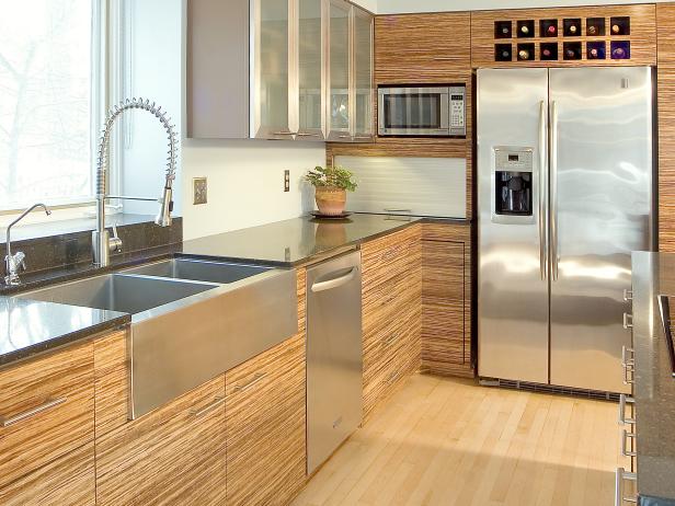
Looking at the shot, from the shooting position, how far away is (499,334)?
421cm

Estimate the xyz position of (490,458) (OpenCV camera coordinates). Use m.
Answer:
(0.64, 0.86, 3.27)

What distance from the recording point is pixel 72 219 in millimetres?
2838

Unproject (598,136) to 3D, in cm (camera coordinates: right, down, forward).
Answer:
(131, -59, 391)

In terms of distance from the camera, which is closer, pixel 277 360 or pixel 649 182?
pixel 277 360

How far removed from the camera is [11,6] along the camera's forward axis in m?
2.55

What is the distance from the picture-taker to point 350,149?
14.9 feet

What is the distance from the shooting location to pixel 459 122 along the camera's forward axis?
424 centimetres

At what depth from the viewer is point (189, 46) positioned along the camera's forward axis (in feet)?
10.0

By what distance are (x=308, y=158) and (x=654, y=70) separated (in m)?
1.85

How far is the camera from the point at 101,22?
2.97m

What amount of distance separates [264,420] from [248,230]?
127 cm

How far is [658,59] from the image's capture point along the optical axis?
3863 millimetres

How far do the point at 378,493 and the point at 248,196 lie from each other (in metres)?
1.50

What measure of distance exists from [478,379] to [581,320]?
2.21ft

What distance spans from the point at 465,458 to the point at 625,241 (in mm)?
1462

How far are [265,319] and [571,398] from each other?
2263 millimetres

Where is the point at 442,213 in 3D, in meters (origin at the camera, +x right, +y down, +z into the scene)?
(0.59, -0.23, 4.38)

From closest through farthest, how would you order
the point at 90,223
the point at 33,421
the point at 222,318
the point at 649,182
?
the point at 33,421 → the point at 222,318 → the point at 90,223 → the point at 649,182

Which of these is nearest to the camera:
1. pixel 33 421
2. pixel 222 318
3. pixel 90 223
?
pixel 33 421

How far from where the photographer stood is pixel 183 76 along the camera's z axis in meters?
3.04

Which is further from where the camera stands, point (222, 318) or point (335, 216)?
point (335, 216)

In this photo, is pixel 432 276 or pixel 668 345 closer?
pixel 668 345
